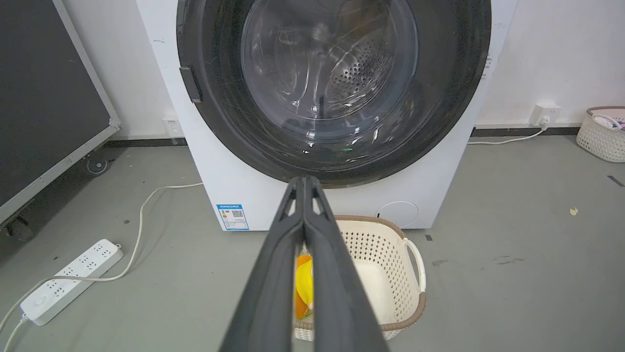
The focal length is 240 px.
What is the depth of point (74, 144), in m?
0.889
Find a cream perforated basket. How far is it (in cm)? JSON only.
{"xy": [378, 245], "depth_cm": 58.6}
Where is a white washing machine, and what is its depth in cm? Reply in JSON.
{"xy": [326, 89], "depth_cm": 47.9}
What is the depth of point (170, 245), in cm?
72.5
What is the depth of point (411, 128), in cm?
43.7
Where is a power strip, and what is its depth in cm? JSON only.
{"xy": [59, 291], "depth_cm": 59.2}
